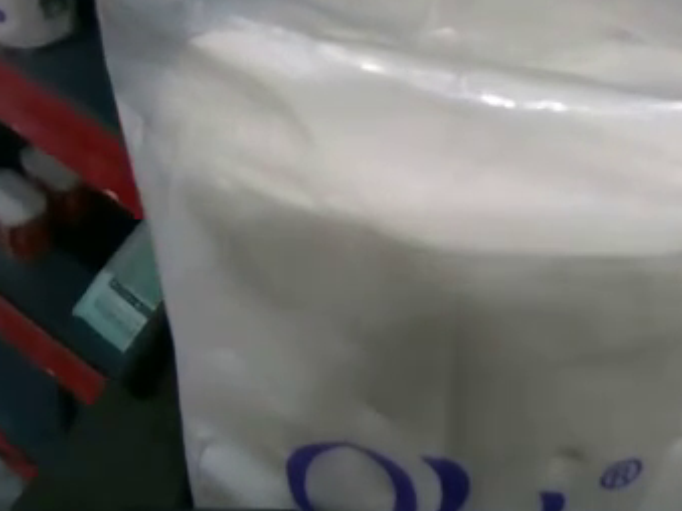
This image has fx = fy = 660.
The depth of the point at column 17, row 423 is 1.10 meters.
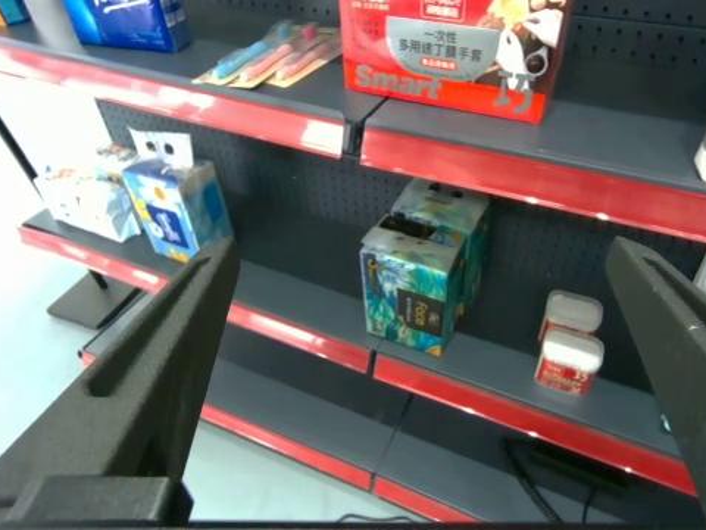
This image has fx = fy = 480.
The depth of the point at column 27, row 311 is 1.38 meters.
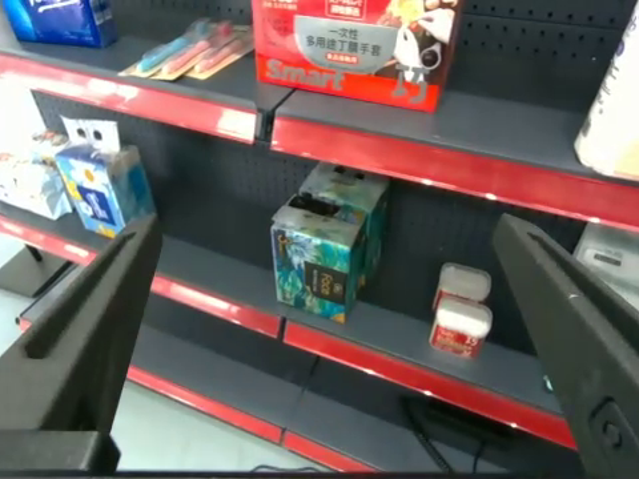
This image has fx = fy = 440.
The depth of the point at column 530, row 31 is 0.61 meters.
